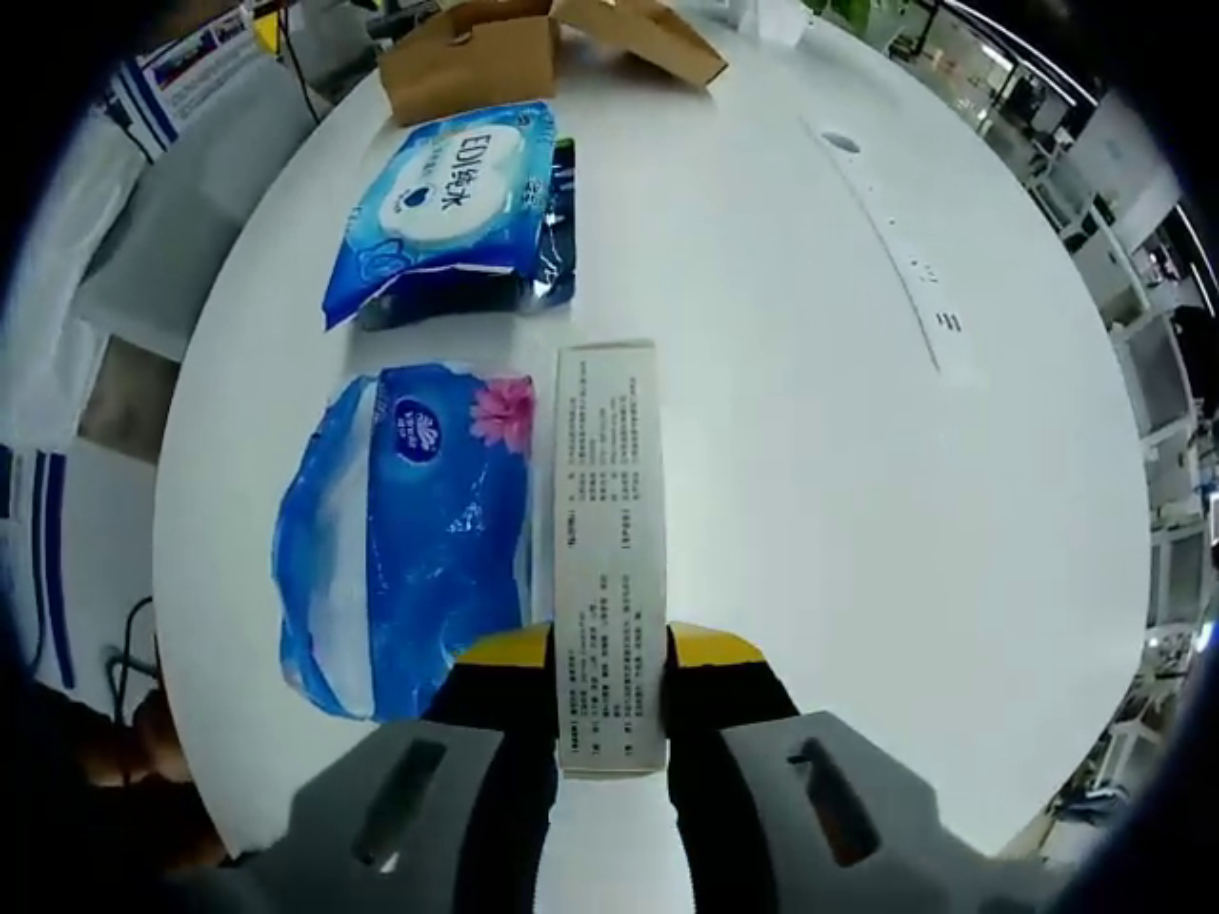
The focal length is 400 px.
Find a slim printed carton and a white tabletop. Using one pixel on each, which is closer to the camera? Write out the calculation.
Slim printed carton: at (610, 553), depth ≈ 9.2 cm
White tabletop: at (800, 383), depth ≈ 17.8 cm
Depths: 9.2 < 17.8
Closer: slim printed carton
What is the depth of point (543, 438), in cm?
17.0
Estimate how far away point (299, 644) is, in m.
0.09
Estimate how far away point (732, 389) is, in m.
0.18
